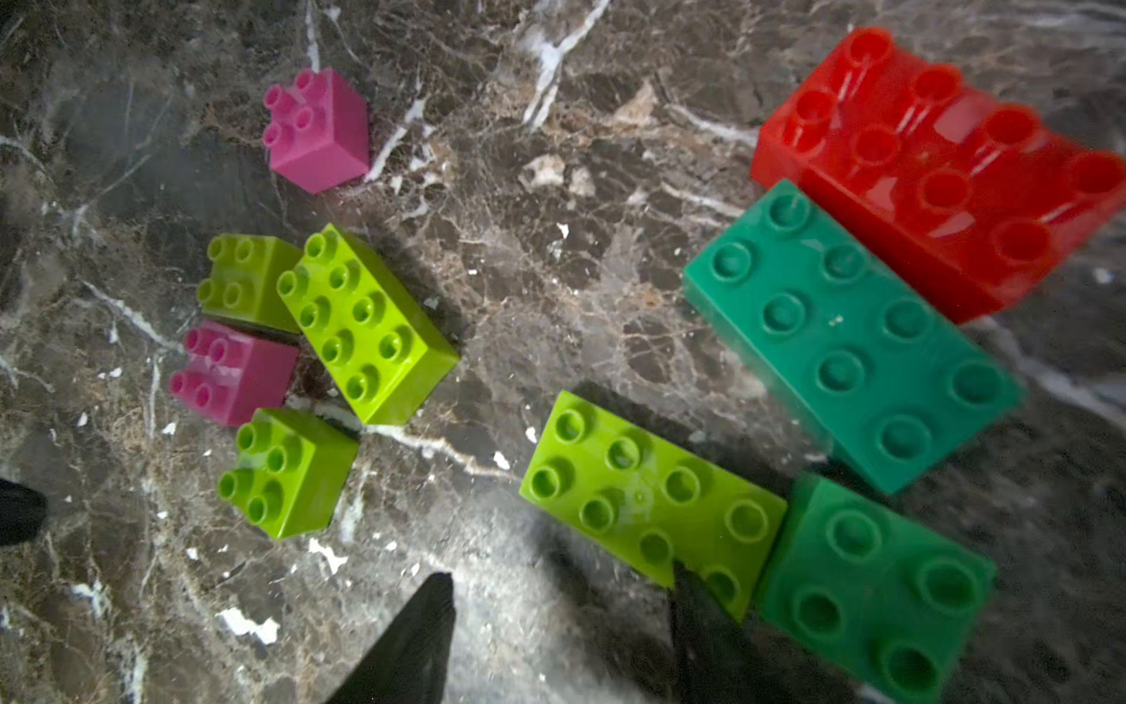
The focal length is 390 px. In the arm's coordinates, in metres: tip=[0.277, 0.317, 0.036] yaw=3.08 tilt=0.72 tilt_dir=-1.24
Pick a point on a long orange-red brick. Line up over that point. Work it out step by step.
Long orange-red brick: pixel (938, 165)
Spot straight below the gripper: (584, 562)
Gap right in the image: about 0.086 m
Gap up in the image: about 0.088 m
Image right, in the arm's axes = (cos(yaw), sin(yaw)) = (cos(3.08), sin(3.08)) = (-0.998, 0.062)
Image up, in the arm's axes = (-sin(yaw), cos(yaw)) = (-0.062, -0.998)
Move = gap right * image right + gap up * image up = 0.086 * (-0.998, 0.062) + 0.088 * (-0.062, -0.998) = (-0.091, -0.082) m
Goal = tip + move = (0.277, 0.317) + (-0.091, -0.082) = (0.186, 0.235) m
Distance to move = sqrt((-0.091)^2 + (-0.082)^2) = 0.122 m
Already lined up (within 0.02 m)? 0.122 >= 0.02, so no
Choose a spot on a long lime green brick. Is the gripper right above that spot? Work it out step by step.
Long lime green brick: pixel (647, 493)
Spot straight below the gripper: (584, 562)
Gap right in the image: about 0.020 m
Gap up in the image: about 0.020 m
Image right, in the arm's axes = (cos(yaw), sin(yaw)) = (cos(3.08), sin(3.08)) = (-0.998, 0.062)
Image up, in the arm's axes = (-sin(yaw), cos(yaw)) = (-0.062, -0.998)
Move = gap right * image right + gap up * image up = 0.020 * (-0.998, 0.062) + 0.020 * (-0.062, -0.998) = (-0.021, -0.019) m
Goal = tip + move = (0.277, 0.317) + (-0.021, -0.019) = (0.256, 0.298) m
Distance to move = sqrt((-0.021)^2 + (-0.019)^2) = 0.028 m
Lined up (within 0.02 m)? 0.028 >= 0.02, so no
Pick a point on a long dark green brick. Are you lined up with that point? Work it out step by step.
Long dark green brick: pixel (853, 341)
Spot straight below the gripper: (584, 562)
Gap right in the image: about 0.068 m
Gap up in the image: about 0.053 m
Image right, in the arm's axes = (cos(yaw), sin(yaw)) = (cos(3.08), sin(3.08)) = (-0.998, 0.062)
Image up, in the arm's axes = (-sin(yaw), cos(yaw)) = (-0.062, -0.998)
Move = gap right * image right + gap up * image up = 0.068 * (-0.998, 0.062) + 0.053 * (-0.062, -0.998) = (-0.071, -0.049) m
Goal = tip + move = (0.277, 0.317) + (-0.071, -0.049) = (0.206, 0.268) m
Distance to move = sqrt((-0.071)^2 + (-0.049)^2) = 0.086 m
Lined up (within 0.02 m)? 0.086 >= 0.02, so no
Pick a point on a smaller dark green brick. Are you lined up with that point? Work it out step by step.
Smaller dark green brick: pixel (876, 585)
Spot straight below the gripper: (584, 562)
Gap right in the image: about 0.066 m
Gap up in the image: about 0.006 m (measured in the arm's xy plane; from this camera angle, the point appears below the landing spot)
Image right, in the arm's axes = (cos(yaw), sin(yaw)) = (cos(3.08), sin(3.08)) = (-0.998, 0.062)
Image up, in the arm's axes = (-sin(yaw), cos(yaw)) = (-0.062, -0.998)
Move = gap right * image right + gap up * image up = 0.066 * (-0.998, 0.062) + 0.006 * (-0.062, -0.998) = (-0.066, -0.002) m
Goal = tip + move = (0.277, 0.317) + (-0.066, -0.002) = (0.211, 0.315) m
Distance to move = sqrt((-0.066)^2 + (-0.002)^2) = 0.066 m
Lined up (within 0.02 m)? 0.066 >= 0.02, so no
